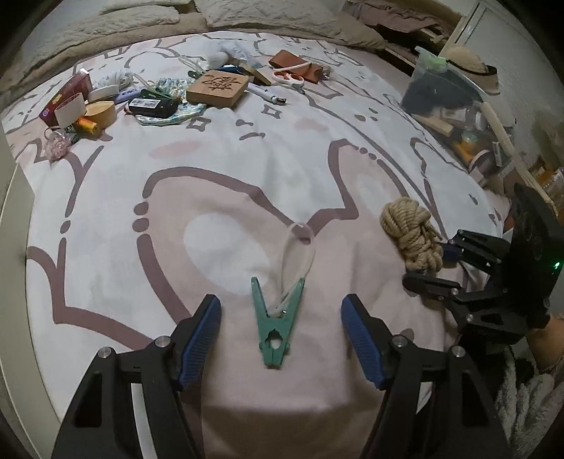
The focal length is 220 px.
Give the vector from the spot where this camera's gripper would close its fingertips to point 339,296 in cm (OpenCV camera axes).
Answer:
(3.9, 0.0, 0.2)

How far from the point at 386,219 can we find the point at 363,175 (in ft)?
0.209

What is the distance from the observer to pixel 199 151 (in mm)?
172

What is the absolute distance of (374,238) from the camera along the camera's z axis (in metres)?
0.171

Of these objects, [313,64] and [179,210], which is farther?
[313,64]

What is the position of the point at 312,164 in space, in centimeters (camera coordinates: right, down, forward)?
(3.1, -7.6, 19.8)

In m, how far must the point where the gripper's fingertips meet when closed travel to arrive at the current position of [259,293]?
0.014

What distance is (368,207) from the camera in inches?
7.43

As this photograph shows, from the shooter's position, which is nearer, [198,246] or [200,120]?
[198,246]

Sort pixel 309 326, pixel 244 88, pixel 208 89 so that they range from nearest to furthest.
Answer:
pixel 309 326
pixel 208 89
pixel 244 88

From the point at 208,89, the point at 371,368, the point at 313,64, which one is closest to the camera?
the point at 371,368

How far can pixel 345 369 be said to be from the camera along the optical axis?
113 millimetres

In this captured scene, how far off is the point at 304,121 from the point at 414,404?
0.917 ft

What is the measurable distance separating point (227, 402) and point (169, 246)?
0.101m

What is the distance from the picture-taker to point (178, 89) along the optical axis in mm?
211

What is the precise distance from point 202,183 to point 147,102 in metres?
0.150

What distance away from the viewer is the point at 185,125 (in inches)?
7.40

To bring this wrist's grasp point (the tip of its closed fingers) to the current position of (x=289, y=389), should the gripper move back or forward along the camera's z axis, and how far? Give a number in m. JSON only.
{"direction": "back", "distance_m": 0.028}

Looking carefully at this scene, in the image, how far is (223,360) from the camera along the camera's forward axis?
4.04 inches

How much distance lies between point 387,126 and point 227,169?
30.8 cm

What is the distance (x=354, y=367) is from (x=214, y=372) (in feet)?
0.277

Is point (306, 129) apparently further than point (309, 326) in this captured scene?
Yes

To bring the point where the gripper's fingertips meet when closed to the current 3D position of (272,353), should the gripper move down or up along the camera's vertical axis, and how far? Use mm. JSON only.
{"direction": "down", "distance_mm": 26}

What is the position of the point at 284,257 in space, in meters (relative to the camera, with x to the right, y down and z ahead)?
(0.003, 0.009, 0.140)

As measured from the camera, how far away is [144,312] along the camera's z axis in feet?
0.341

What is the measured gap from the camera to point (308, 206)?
16.8 centimetres

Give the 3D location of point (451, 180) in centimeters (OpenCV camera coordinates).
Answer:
(31.1, -11.3, 28.9)
